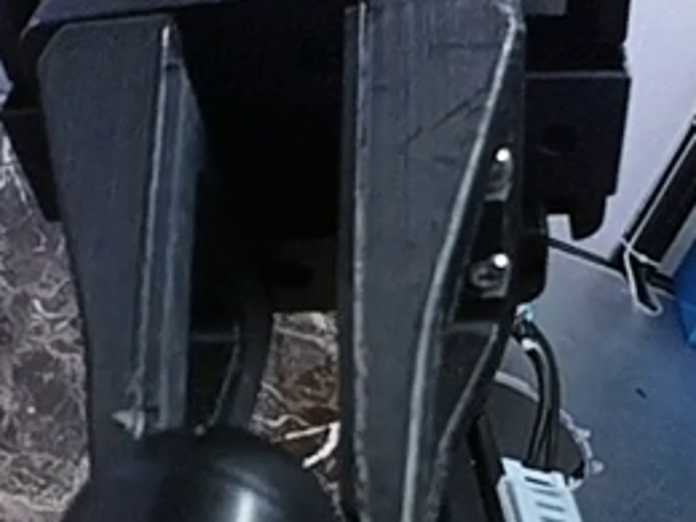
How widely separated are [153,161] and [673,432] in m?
0.544

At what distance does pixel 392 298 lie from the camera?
101 millimetres

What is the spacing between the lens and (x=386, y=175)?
0.107 metres

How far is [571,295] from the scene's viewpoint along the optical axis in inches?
27.88

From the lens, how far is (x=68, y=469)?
1.156 feet

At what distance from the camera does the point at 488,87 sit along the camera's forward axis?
0.111 meters

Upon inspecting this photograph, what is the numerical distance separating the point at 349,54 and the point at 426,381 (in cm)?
4.3

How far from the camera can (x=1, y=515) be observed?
0.319 m

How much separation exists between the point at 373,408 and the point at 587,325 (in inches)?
23.67

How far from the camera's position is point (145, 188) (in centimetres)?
11.0

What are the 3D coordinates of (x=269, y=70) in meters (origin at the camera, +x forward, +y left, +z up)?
(0.127, 0.011, 0.027)

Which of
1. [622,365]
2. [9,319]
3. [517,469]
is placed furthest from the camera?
[622,365]

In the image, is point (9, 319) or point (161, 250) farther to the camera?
point (9, 319)

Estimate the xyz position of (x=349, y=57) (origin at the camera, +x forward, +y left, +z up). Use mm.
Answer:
(114, 0, 26)

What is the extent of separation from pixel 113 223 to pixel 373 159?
32 mm

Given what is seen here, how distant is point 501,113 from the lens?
11.2 centimetres

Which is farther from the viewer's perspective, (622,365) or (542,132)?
(622,365)

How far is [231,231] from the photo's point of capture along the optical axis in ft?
0.437

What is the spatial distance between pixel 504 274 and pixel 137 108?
0.066m

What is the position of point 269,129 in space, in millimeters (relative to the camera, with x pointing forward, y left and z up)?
(132, 11, 19)

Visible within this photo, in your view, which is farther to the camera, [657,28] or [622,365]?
[657,28]

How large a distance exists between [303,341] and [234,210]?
37.1 cm

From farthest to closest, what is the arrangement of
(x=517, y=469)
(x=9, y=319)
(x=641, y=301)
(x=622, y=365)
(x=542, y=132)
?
(x=641, y=301)
(x=622, y=365)
(x=517, y=469)
(x=9, y=319)
(x=542, y=132)
